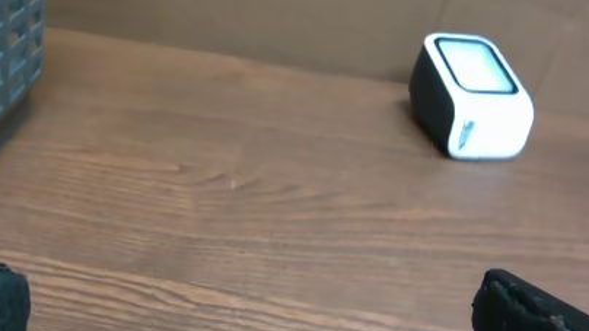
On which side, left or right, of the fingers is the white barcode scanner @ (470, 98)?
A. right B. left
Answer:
A
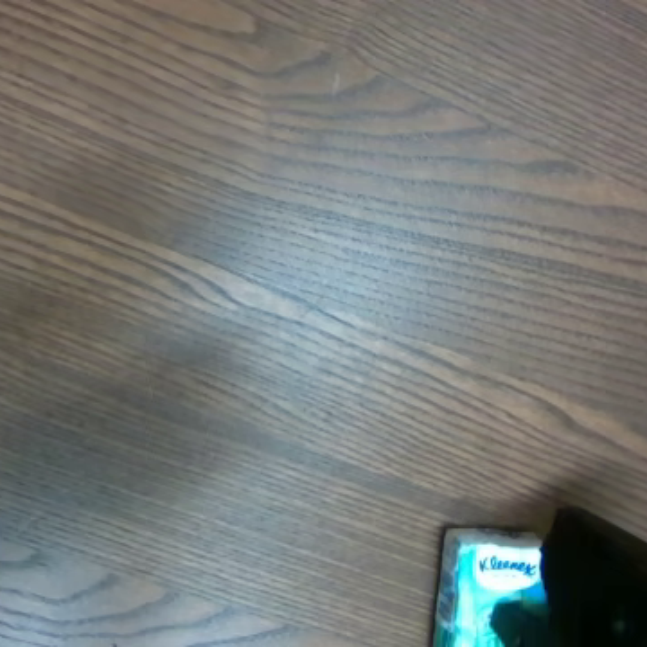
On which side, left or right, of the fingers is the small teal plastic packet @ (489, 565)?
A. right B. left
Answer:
A
